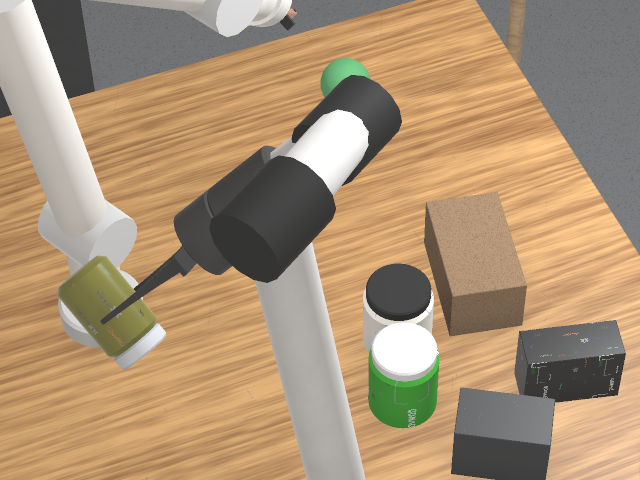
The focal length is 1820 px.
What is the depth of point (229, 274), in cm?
225.3
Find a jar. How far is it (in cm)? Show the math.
Pixel: (403, 375)
Edges: (400, 427), (406, 323)
Apparent size = √((406 - 400)² + (427 - 323)²) = 104 px
Physical size ≈ 12.4 cm
Depth = focal length × physical size / apparent size = 1820 × 12.4 / 104 = 217.0 cm
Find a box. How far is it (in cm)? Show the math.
Pixel: (502, 435)
Edges: (454, 430), (550, 442)
Apparent size = √((550 - 454)² + (442 - 430)²) = 97 px
Physical size ≈ 10.6 cm
Depth = focal length × physical size / apparent size = 1820 × 10.6 / 97 = 198.9 cm
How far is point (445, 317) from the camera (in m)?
2.198
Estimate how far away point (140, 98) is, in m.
2.445
